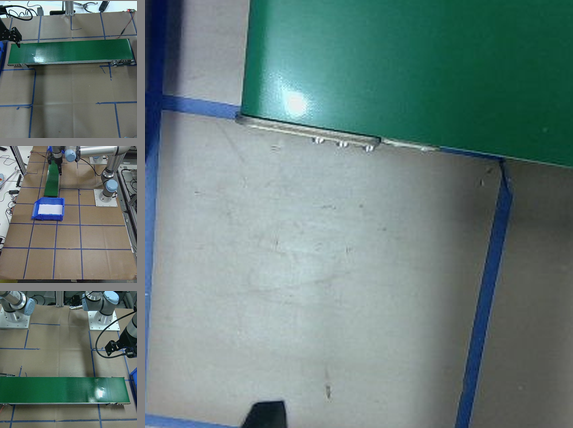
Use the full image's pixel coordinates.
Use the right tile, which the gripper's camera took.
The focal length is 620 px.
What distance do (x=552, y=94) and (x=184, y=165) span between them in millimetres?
250

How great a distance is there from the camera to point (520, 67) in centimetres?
32.2

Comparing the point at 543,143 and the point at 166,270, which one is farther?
the point at 166,270

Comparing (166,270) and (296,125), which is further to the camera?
(166,270)

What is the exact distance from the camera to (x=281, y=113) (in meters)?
0.343

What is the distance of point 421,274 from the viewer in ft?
1.440

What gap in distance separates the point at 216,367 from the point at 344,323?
0.101 meters

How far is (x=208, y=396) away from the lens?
0.486 m

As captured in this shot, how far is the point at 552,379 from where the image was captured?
1.473 feet

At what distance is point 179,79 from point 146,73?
2.1cm

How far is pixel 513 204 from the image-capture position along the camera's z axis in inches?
16.38

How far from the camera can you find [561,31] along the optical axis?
0.315 meters

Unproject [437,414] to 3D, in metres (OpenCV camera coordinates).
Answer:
(0.060, 0.150, 0.468)

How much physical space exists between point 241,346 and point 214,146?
0.148 m

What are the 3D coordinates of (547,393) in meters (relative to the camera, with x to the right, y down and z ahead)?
(0.139, 0.133, 0.453)

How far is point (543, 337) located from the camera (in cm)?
44.1

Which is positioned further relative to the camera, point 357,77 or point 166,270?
point 166,270

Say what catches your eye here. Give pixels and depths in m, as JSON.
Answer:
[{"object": "green belt", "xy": [567, 12], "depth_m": 0.312}]
